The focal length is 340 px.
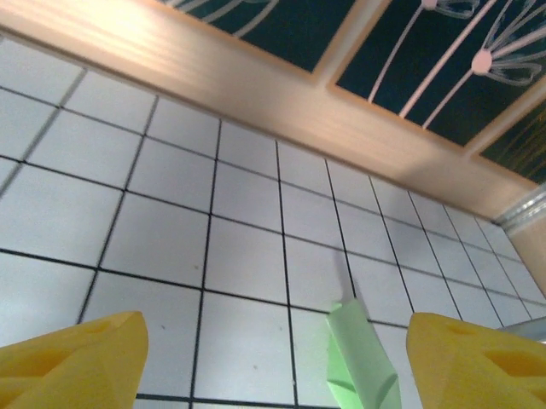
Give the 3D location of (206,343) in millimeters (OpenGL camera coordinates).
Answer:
(-59, -126, -309)

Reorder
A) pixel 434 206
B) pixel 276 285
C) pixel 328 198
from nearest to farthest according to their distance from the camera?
1. pixel 276 285
2. pixel 328 198
3. pixel 434 206

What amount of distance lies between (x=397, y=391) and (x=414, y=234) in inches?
11.48

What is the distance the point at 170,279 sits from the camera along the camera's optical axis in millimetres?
332

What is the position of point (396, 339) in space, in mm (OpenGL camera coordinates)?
(156, -166, -418)

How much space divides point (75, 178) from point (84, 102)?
0.130m

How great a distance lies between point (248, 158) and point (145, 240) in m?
0.218

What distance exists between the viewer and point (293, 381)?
1.064 feet

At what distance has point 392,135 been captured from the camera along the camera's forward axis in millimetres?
626

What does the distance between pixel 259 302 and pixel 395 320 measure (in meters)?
0.195

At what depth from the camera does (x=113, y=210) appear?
351 mm

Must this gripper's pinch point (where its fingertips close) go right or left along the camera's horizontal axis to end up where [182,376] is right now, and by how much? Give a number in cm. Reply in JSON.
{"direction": "left", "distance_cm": 7.6}

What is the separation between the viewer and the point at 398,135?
629mm

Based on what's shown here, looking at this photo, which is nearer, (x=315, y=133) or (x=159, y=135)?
(x=159, y=135)

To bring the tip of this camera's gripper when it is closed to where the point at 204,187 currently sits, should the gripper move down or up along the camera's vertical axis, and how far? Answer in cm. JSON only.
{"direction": "up", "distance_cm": 5.8}

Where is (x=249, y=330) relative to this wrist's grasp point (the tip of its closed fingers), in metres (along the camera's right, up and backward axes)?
(-0.023, -0.090, -0.243)

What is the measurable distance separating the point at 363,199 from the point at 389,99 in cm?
17.7

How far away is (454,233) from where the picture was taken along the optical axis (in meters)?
0.662

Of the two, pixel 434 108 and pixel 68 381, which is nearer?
pixel 68 381

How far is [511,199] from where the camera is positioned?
77.8cm

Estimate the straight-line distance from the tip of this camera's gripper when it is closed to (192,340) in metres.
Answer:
0.240

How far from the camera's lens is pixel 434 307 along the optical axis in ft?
1.618

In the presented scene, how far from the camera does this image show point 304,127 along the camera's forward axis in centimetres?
60.2

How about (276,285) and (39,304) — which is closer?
(39,304)

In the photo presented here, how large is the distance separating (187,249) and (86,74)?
29.9cm

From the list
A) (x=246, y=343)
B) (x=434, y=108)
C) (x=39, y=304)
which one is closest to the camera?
(x=39, y=304)

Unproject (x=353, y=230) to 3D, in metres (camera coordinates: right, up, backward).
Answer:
(0.126, -0.037, -0.517)
